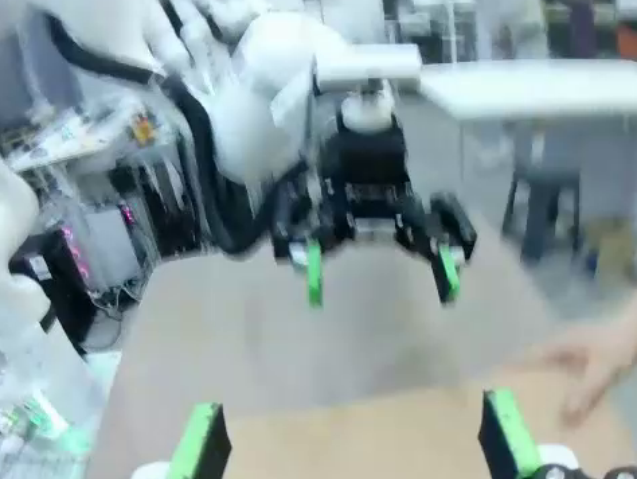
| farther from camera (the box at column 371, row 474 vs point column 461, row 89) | point column 461, row 89 |
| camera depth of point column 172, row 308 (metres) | 0.715 |
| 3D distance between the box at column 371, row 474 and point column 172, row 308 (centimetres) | 47.2 |
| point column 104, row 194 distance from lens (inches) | 87.2 |
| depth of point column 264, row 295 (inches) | 28.0 |
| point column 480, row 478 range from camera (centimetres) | 30.7 |
